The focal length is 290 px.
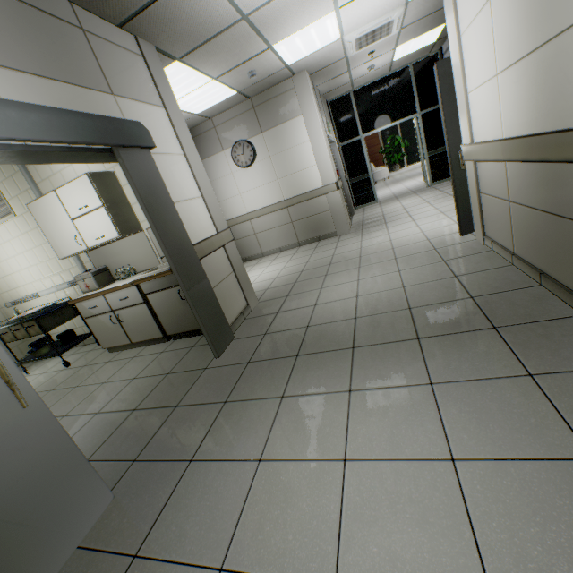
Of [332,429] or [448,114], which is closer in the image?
[332,429]

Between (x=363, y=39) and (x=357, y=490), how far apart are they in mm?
6444

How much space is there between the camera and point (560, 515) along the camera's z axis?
102cm

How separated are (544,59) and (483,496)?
7.65 ft

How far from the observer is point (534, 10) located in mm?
1658

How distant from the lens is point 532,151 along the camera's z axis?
1.91m

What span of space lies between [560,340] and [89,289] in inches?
199

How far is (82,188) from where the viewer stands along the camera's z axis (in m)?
3.47

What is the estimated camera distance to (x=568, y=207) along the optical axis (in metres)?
1.76

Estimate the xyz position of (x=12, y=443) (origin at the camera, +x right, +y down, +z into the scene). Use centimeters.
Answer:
(-133, 76, 139)

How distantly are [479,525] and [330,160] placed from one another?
6150 mm

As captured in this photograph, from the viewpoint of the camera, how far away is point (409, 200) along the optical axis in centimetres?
773

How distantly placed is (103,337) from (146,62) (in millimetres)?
3564

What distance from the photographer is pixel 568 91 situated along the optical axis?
1.54 metres

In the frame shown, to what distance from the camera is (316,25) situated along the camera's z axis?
4062 millimetres

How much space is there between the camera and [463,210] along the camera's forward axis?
3.69 metres

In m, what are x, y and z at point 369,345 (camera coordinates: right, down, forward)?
(0.67, 0.48, 2.33)

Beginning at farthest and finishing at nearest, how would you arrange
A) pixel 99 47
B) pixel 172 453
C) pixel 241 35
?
pixel 241 35, pixel 99 47, pixel 172 453

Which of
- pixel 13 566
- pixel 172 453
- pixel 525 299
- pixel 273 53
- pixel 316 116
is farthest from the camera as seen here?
pixel 316 116

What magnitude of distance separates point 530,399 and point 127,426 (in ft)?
9.25

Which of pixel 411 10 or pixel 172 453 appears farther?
pixel 411 10

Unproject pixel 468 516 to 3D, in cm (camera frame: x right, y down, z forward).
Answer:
(70, 88, 110)

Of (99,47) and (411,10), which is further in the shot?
(411,10)
